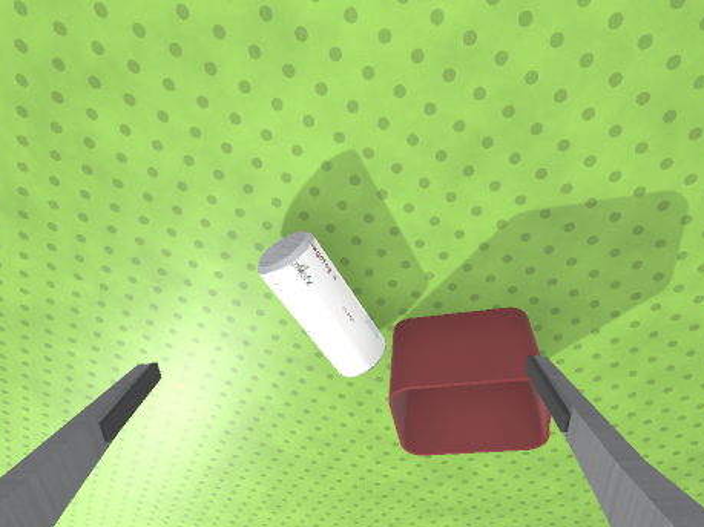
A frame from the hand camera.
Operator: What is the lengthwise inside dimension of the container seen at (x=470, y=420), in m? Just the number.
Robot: 0.12
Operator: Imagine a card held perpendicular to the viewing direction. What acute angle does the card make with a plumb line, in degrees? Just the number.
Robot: 56
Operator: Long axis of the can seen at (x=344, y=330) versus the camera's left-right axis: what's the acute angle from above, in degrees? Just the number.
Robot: 60
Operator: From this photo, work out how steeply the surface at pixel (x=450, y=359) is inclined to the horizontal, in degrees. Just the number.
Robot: 90
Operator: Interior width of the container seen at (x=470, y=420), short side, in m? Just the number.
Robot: 0.09
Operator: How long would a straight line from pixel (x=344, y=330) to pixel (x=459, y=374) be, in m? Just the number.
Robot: 0.10
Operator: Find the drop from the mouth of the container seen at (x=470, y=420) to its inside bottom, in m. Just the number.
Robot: 0.08
